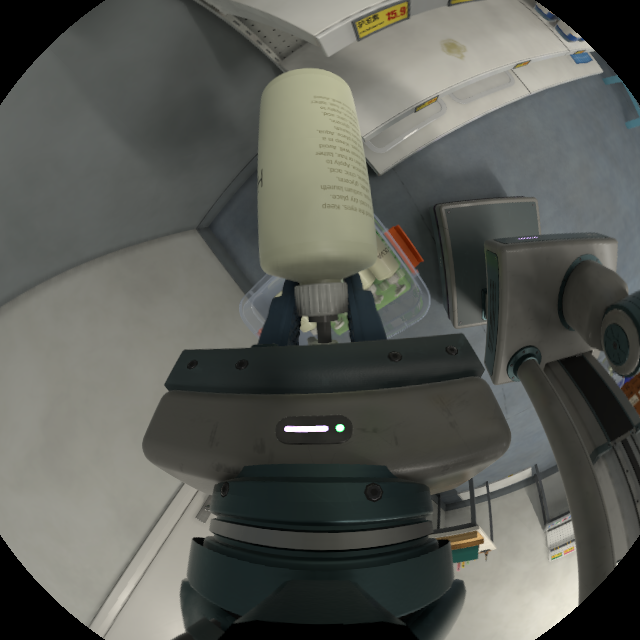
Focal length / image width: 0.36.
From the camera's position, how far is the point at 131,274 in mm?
715

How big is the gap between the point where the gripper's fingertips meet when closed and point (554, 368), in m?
0.537

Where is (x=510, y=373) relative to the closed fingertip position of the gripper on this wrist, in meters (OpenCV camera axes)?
(0.393, 0.136, 0.198)

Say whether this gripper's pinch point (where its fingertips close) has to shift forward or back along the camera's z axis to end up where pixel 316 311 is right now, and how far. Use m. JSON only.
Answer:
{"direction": "back", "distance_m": 0.044}

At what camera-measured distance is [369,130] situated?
0.406 m

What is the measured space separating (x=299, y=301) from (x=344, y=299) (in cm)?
2.4

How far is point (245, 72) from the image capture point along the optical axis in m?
0.363

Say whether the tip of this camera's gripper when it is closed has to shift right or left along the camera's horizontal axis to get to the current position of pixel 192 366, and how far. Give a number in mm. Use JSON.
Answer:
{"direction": "left", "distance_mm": 48}

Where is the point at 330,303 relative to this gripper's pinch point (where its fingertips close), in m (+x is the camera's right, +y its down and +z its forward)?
(0.003, 0.016, -0.044)

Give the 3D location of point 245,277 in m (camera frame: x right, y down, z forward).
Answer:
(-0.430, -0.245, 1.280)

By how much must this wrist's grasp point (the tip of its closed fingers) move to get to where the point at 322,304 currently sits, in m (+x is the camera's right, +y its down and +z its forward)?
(-0.001, 0.017, -0.045)

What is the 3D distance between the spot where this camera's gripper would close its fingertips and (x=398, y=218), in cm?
94.9

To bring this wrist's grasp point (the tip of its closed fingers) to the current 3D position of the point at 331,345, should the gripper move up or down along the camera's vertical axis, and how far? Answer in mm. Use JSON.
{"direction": "down", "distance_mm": 33}

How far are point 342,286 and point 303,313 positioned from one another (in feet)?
0.082

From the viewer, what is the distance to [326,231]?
0.095 metres

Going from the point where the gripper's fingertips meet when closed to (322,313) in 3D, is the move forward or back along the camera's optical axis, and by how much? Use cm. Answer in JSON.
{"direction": "back", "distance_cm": 4.4}

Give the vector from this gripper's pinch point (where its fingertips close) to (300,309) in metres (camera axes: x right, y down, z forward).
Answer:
(-0.013, 0.019, -0.038)

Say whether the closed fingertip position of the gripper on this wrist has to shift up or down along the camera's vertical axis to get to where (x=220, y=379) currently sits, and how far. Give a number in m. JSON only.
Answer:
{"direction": "down", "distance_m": 0.044}

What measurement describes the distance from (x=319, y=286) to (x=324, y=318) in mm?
18

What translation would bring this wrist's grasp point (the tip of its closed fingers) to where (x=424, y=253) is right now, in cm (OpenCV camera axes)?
(47.9, -28.2, 80.5)
